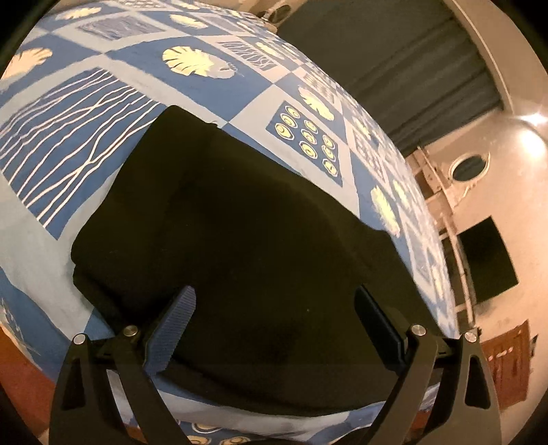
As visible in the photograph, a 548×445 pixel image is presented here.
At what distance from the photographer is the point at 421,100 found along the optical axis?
2014 millimetres

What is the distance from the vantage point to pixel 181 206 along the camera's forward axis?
12.5cm

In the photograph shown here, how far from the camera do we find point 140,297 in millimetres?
89

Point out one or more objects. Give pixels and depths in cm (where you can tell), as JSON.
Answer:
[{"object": "round mirror", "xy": [469, 168]}, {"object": "blue patterned bedspread", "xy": [86, 137]}, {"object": "black pants", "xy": [240, 233], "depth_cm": 14.0}, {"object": "wooden floor", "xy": [21, 370]}]

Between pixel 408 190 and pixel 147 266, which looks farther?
pixel 408 190

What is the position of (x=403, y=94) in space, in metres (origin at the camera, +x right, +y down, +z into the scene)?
(1.802, -1.865, 2.055)

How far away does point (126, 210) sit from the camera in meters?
0.100

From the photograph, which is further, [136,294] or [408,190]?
[408,190]

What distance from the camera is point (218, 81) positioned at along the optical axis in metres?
0.243

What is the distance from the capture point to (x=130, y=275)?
0.089 m

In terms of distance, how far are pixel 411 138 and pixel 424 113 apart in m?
0.469

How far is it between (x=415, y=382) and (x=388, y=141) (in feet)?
5.135

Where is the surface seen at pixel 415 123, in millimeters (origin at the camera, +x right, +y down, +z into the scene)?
(2109, -1568, 2307)

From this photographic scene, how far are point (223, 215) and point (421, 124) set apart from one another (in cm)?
346.9

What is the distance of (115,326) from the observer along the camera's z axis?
0.251 feet

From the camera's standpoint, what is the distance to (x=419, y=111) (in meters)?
2.145

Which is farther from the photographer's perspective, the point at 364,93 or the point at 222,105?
the point at 364,93

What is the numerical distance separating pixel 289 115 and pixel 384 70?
2853mm
